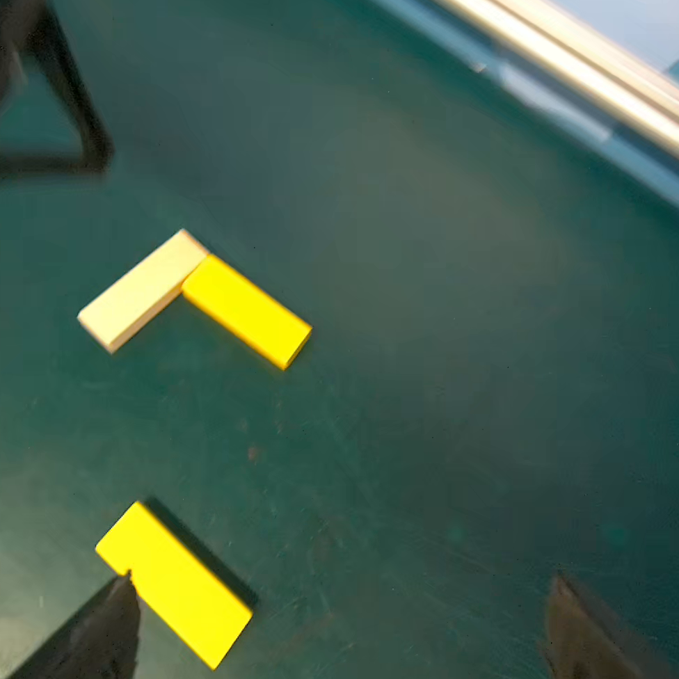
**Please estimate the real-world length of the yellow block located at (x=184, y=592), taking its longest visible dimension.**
about 93 mm

